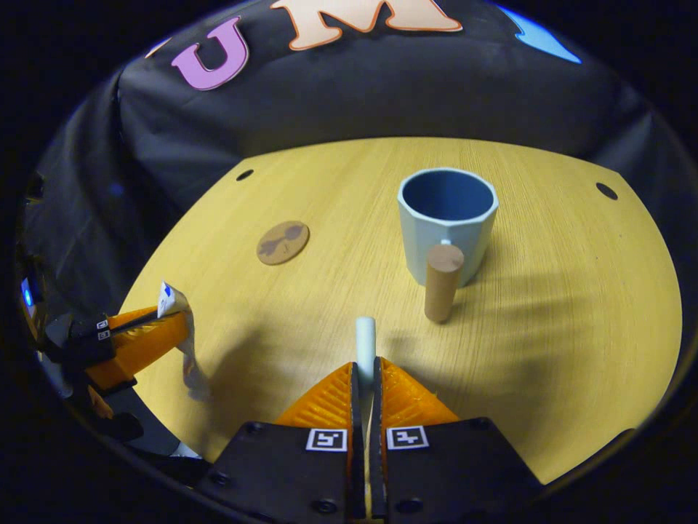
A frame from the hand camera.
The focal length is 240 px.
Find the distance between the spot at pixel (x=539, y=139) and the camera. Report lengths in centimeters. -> 32.3 cm
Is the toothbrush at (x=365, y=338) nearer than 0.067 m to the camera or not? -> no
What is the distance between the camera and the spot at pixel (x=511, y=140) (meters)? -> 0.365 m
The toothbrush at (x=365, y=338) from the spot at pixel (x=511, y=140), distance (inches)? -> 22.3 in
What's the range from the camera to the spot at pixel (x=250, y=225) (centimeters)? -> 39.6 cm
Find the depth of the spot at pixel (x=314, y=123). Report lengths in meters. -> 0.483 m
